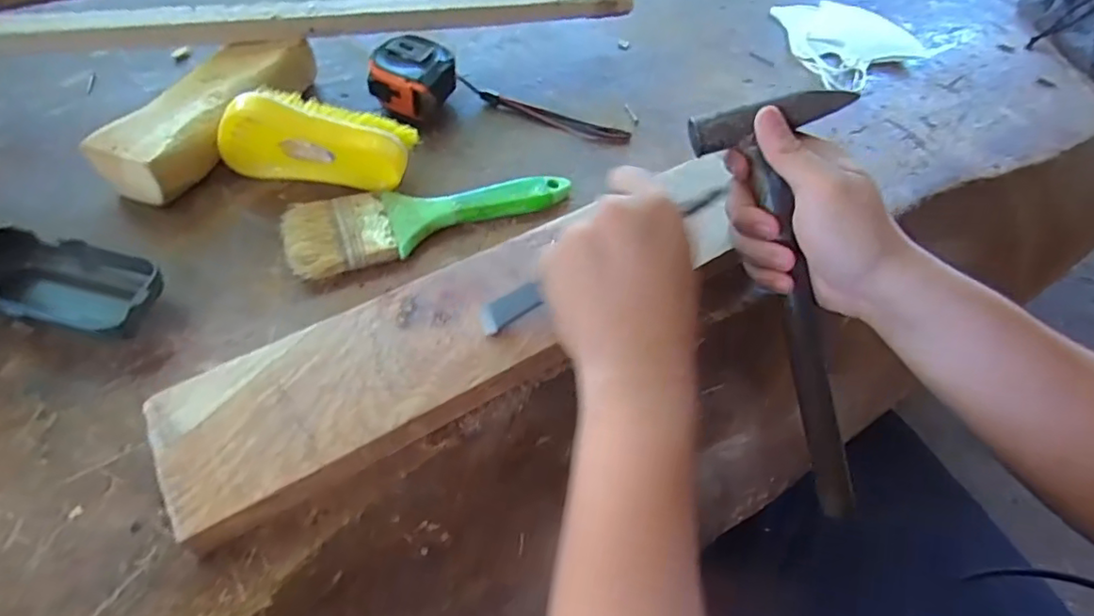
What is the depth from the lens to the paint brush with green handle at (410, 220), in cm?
41.8
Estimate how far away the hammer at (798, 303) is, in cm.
36.4
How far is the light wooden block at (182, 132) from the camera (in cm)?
44.3
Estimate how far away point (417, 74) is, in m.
0.463
